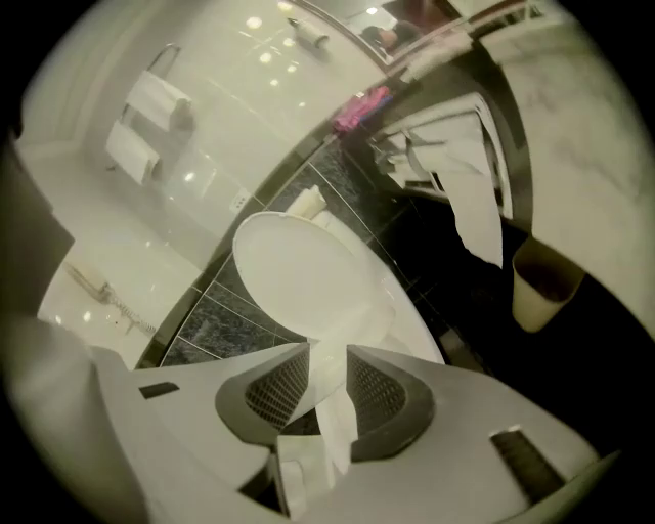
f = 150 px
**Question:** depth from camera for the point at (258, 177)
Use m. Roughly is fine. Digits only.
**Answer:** 0.48

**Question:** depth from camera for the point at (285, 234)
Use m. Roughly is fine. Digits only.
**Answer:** 0.41

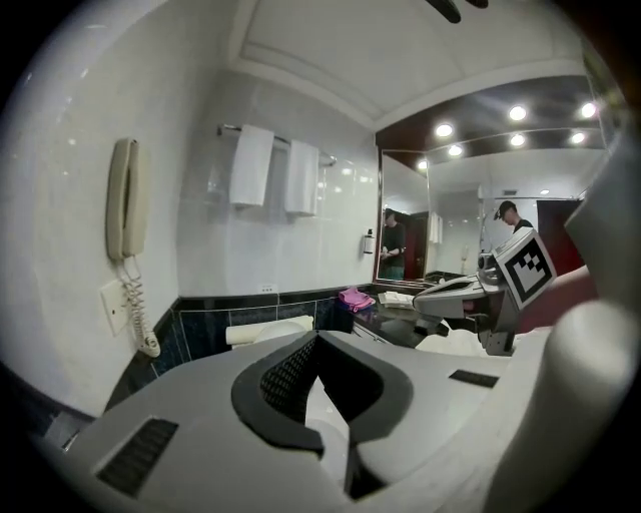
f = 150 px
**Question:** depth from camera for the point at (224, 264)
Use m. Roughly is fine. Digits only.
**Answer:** 0.60

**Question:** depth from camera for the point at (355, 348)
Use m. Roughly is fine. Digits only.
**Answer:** 0.08

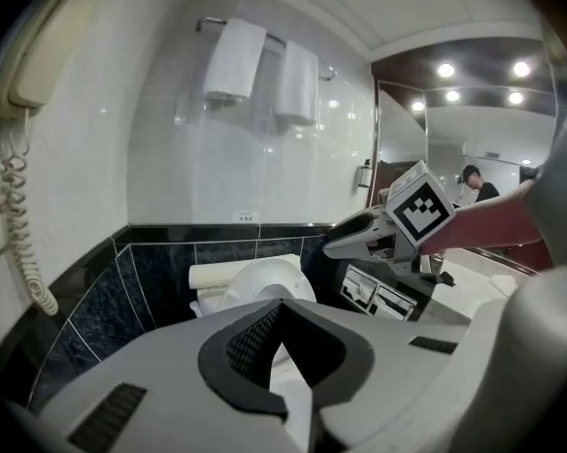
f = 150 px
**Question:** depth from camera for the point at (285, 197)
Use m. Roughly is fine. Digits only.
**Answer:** 0.59

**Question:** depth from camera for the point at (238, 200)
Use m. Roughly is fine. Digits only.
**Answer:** 0.50

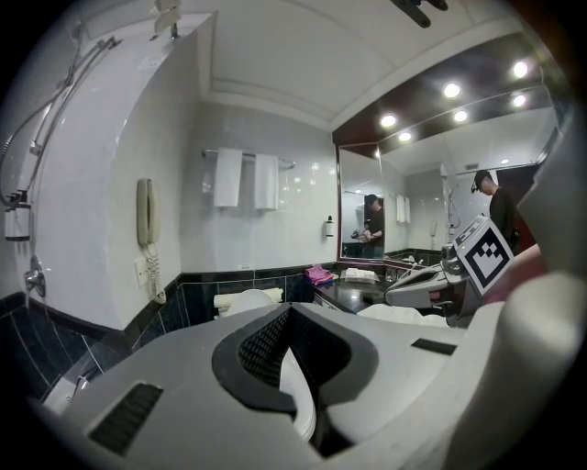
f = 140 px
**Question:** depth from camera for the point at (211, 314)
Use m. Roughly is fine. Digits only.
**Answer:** 0.77

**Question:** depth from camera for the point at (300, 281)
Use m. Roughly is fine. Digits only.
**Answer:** 1.02

